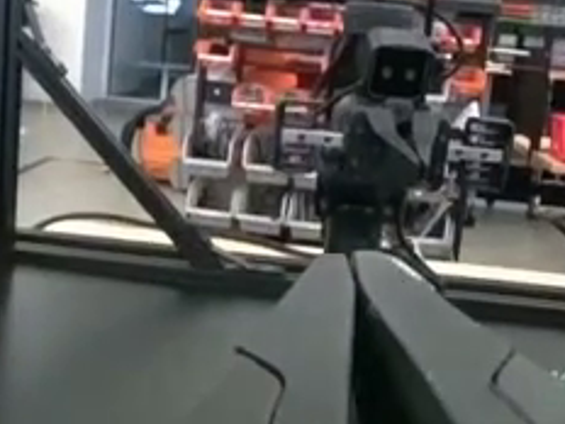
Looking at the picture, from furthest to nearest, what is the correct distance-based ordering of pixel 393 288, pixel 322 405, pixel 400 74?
pixel 400 74 > pixel 393 288 > pixel 322 405

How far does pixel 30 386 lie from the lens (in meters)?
0.548

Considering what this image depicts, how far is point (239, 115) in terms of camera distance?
2.407 meters

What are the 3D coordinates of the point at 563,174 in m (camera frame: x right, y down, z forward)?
(0.822, -0.113, 2.311)

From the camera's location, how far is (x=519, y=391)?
0.068m

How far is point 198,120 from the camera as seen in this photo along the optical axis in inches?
95.85

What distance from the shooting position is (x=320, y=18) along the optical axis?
7.542 feet

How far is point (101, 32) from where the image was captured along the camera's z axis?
4.725 metres

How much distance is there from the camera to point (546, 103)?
2.687 m

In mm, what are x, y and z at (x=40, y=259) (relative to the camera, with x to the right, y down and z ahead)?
(-241, 46, 782)

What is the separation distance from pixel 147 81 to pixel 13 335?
169.63 inches

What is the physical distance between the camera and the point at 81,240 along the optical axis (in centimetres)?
81.0

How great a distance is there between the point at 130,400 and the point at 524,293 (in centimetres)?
43.2

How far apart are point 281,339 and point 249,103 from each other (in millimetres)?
2345

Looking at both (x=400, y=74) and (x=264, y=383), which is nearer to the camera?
(x=264, y=383)

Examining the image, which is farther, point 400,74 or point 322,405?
point 400,74

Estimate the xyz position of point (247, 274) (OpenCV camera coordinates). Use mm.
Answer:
(-35, 59, 776)

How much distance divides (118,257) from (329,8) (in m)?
1.671

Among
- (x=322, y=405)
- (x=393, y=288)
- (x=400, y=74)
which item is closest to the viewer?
(x=322, y=405)

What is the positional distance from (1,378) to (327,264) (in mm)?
508

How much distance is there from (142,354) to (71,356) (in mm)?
53

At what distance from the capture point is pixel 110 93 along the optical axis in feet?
15.718
